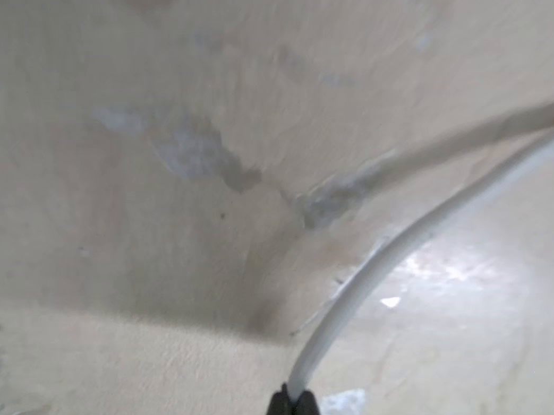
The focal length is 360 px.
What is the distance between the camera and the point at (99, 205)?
approximately 10 cm
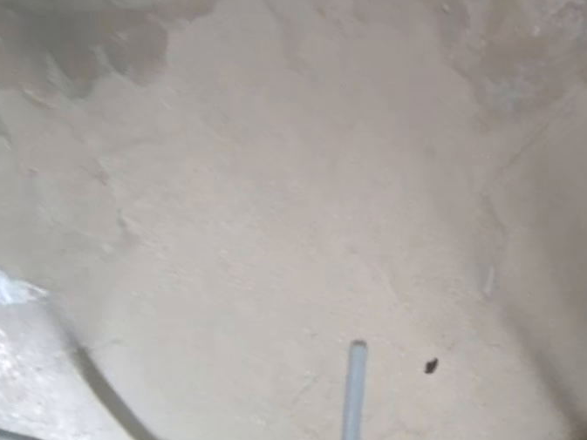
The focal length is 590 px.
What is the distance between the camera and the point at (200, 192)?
approximately 19 cm
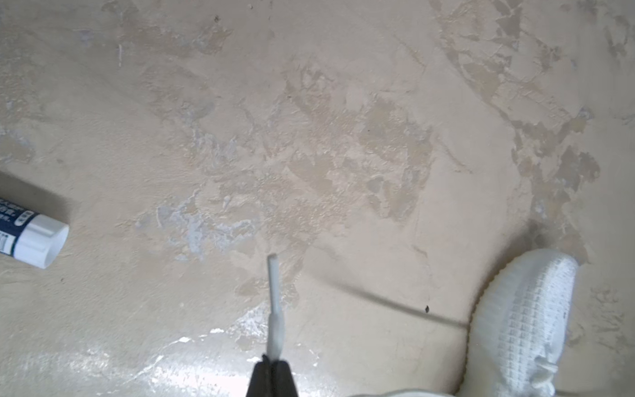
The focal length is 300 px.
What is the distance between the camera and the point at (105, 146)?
approximately 17 cm
